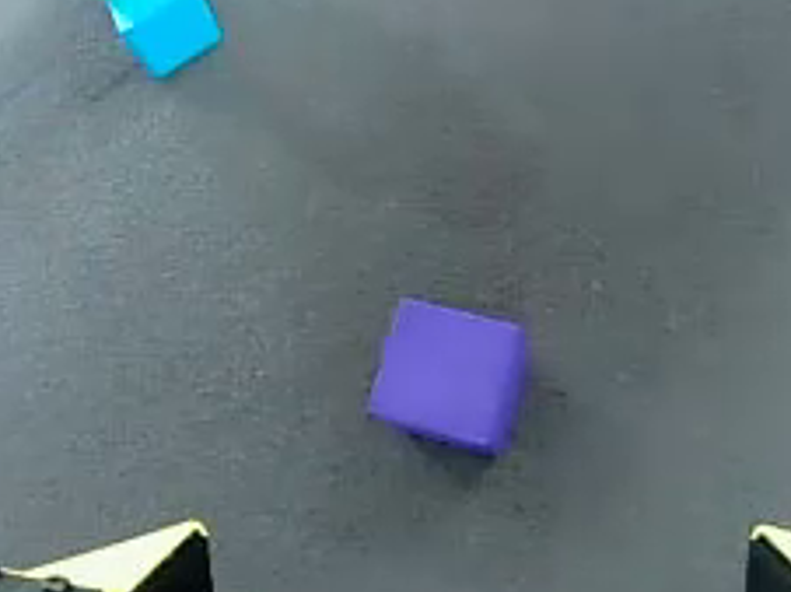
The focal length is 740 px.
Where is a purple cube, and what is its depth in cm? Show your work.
Position in the image: (449, 376)
Endpoints: (382, 358), (524, 396)
Span in the image = sqrt((524 - 382)**2 + (396 - 358)**2) = 147 px
True span ~ 3.5 cm
Distance from the camera = focal length * true span / span in the image = 740 * 3.5 / 147 = 17.6 cm
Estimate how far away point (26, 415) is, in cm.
21.2
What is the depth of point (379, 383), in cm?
17.4
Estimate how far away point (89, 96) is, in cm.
25.6
